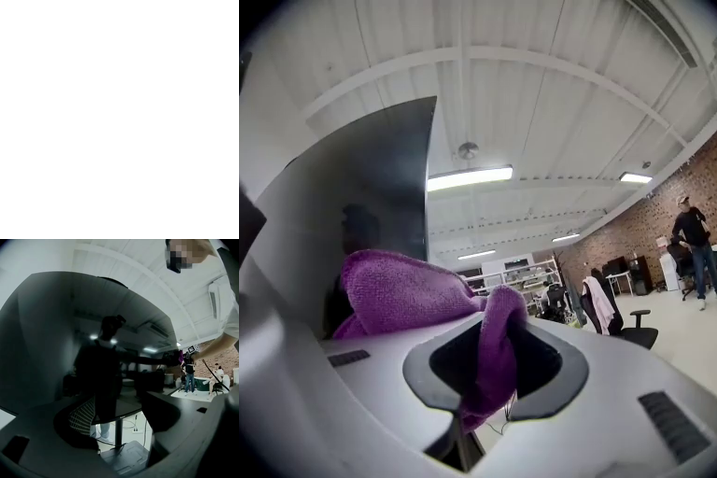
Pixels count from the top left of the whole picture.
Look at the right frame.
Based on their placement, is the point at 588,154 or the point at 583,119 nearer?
the point at 583,119

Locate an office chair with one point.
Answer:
(637, 332)

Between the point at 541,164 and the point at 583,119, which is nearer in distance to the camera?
the point at 583,119

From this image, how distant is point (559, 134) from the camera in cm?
129.1

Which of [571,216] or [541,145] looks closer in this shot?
[541,145]

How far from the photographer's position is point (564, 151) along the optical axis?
1.51 metres

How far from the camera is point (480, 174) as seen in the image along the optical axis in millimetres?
1366

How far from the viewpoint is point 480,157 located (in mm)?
1675

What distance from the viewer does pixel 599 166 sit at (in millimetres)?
1682

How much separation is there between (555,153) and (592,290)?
1.75 metres

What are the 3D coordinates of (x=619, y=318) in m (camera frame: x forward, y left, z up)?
(0.829, -1.322, -0.778)

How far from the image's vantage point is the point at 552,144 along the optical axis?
1.43 meters

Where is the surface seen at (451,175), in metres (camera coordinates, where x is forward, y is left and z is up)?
(1.352, 0.275, 0.626)

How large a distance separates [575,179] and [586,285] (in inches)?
71.93

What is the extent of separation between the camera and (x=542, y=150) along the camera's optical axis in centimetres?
153.5

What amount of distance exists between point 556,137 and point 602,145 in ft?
2.63

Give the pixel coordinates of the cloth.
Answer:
[414, 290]

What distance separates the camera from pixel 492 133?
1368 millimetres

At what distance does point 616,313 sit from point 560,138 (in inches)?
80.74
